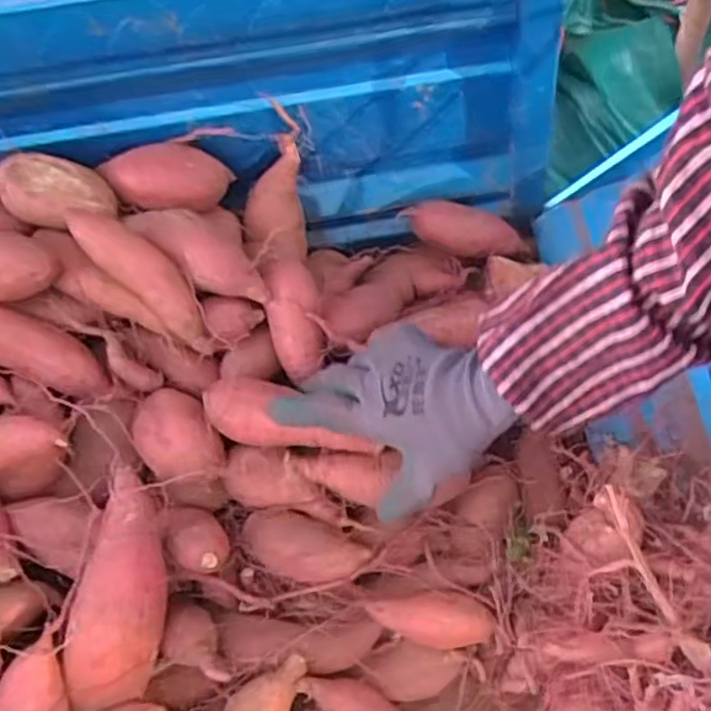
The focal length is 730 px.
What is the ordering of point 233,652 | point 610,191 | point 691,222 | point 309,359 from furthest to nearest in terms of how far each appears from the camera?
point 610,191
point 309,359
point 233,652
point 691,222

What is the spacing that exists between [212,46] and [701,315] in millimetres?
364

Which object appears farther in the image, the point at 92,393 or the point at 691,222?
the point at 92,393

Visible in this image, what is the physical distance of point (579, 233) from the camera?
65.3 cm

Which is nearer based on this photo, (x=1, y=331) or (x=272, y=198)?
(x=1, y=331)

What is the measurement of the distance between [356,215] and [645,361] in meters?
0.372

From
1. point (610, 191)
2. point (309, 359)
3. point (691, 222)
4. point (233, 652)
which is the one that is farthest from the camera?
point (610, 191)

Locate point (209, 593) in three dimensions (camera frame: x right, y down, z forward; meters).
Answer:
(-0.104, 0.177, 0.548)

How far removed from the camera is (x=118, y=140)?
0.607 metres

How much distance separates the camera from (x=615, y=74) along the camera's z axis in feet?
4.523

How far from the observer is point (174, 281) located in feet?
1.826

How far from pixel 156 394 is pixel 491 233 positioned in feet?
1.024

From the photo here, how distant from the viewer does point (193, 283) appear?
1.849ft

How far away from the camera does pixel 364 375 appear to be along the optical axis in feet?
1.669

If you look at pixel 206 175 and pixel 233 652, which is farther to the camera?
pixel 206 175

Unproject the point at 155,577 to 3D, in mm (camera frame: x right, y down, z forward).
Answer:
(-130, 151, 505)

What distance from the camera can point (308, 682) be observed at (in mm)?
497

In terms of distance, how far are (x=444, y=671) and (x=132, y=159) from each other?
1.438ft

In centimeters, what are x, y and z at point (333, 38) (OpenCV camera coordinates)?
(-0.9, -21.1, 53.4)

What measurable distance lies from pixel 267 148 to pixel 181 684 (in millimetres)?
413

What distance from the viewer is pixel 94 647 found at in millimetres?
485

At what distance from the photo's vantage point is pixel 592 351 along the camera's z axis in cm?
39.9

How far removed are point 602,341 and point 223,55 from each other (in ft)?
1.064
